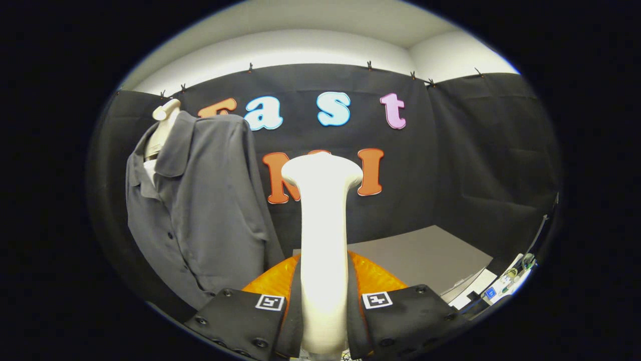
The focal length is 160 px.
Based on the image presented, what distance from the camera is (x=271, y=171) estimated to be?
87.2 centimetres

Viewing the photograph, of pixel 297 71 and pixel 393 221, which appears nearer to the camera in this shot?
pixel 297 71

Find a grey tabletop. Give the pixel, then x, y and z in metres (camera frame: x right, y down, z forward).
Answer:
[430,253], at (0.307, 0.220, 0.365)

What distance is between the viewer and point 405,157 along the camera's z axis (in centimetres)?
95.5

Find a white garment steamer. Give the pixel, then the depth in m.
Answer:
[323,235], 0.116 m

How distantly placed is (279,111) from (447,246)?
1.047 m

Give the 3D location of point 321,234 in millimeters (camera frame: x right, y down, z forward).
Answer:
(-3, 40, 117)

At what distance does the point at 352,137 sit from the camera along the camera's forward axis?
2.926ft

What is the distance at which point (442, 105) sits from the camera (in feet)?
2.738

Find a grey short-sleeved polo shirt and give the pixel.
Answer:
[200,210]

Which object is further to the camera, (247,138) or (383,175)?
(383,175)

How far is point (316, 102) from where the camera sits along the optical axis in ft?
2.714

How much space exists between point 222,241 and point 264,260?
0.089 metres

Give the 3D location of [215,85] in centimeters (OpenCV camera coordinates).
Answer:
(-75.3, -79.8, 71.4)

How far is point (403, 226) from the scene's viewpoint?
105.3 centimetres

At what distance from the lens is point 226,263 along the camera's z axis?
219mm

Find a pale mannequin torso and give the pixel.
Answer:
(161, 128)

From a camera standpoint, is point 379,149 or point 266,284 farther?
point 379,149

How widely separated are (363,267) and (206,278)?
33.3 centimetres

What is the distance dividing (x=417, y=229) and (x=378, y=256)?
88.3cm

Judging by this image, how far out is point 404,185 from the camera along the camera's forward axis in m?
0.992
